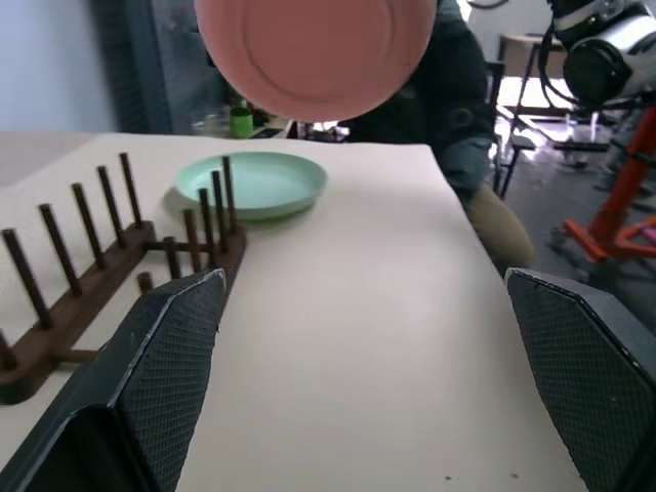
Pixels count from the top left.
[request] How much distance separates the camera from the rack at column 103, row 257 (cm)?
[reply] Somewhere near 34.8cm.
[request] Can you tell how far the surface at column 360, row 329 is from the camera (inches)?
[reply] Estimated at 12.6in.
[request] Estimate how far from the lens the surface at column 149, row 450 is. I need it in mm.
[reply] 62mm.
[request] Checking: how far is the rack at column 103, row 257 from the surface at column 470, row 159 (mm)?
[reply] It's about 780mm.
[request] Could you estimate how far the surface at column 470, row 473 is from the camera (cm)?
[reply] The depth is 22.2cm.
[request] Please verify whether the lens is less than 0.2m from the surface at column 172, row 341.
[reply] yes
